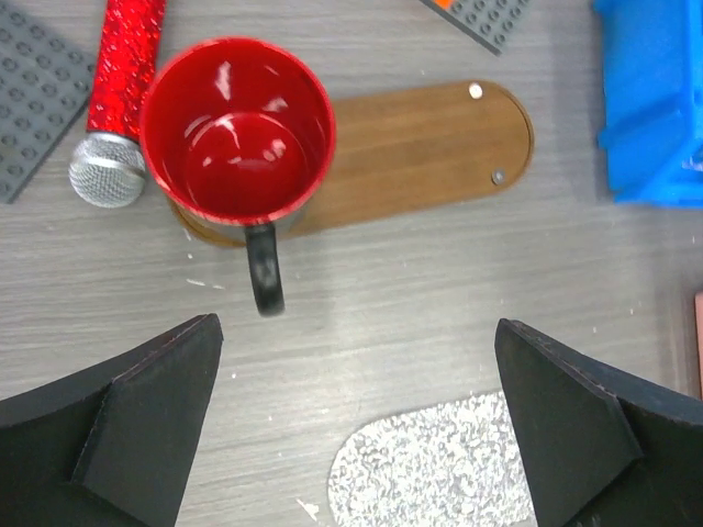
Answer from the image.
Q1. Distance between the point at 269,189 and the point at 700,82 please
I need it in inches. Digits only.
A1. 13.1

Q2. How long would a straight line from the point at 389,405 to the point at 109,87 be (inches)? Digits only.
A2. 12.9

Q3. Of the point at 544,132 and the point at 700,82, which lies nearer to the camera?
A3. point at 700,82

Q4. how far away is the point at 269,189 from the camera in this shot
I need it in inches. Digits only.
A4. 14.2

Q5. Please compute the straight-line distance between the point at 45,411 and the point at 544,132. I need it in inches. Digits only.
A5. 18.1

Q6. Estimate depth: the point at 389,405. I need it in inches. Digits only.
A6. 15.9

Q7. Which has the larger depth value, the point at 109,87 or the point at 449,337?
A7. point at 449,337

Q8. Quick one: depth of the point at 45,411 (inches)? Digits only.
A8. 2.8

